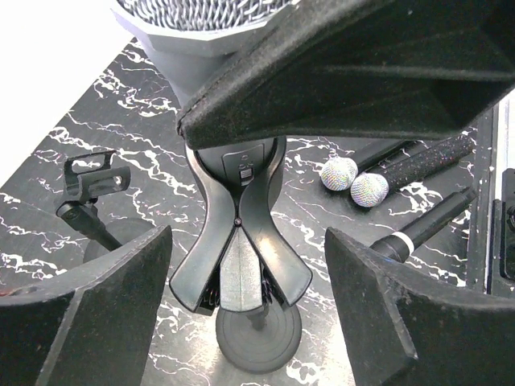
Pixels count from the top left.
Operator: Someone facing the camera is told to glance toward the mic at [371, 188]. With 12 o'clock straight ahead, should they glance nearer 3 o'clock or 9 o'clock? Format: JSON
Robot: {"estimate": "9 o'clock"}
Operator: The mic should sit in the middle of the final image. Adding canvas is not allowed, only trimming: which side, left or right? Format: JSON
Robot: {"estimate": "left"}
